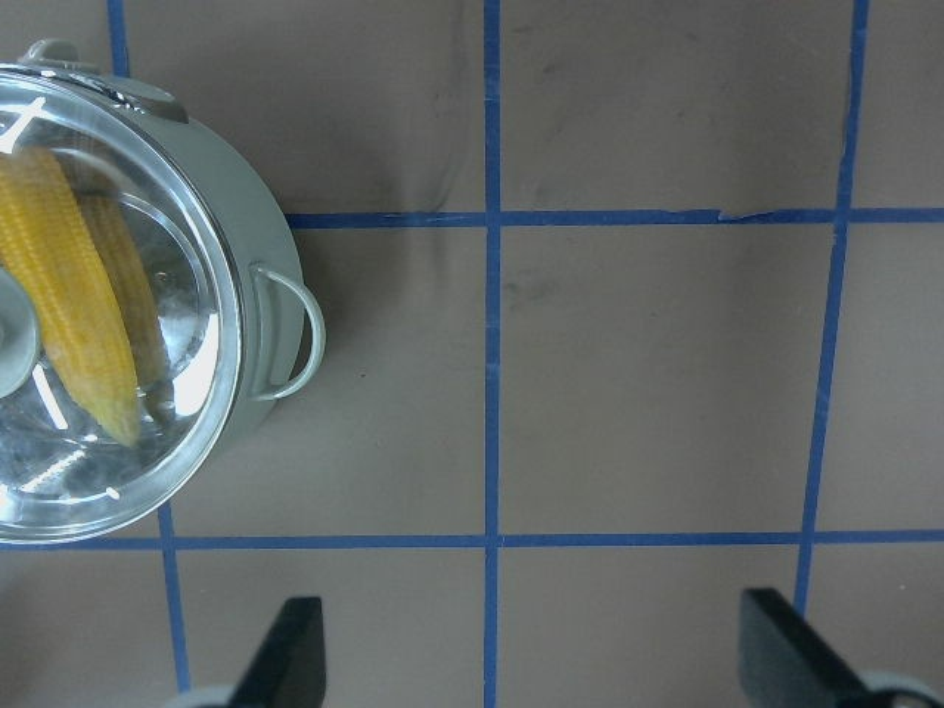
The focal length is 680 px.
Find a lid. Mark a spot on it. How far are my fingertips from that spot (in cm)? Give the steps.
Where the fingertips would meet: at (527, 605), depth ≈ 16.0 cm
Lid: at (115, 273), depth ≈ 40.5 cm
Ahead = object depth - fingertip depth = 40.5 - 16.0 = 24.5 cm
Right of the fingertips ≈ -22.8 cm
Down from the fingertips ≈ -10.5 cm
Straight-line distance = √(ahead² + right² + down²) = √(24.5² + (-22.8)² + (-10.5)²) = 35.1 cm
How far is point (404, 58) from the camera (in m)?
0.440
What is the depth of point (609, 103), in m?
0.447
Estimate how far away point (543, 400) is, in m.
0.490
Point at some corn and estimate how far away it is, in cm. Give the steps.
Pixel: (47, 250)
Edge pixels: (5, 155), (130, 446)
Span in pixels = √((130 - 5)² + (446 - 155)²) = 317 px
True span ≈ 17.0 cm
Distance = focal length · true span / span in pixels = 680 · 17.0 / 317 = 36.5 cm
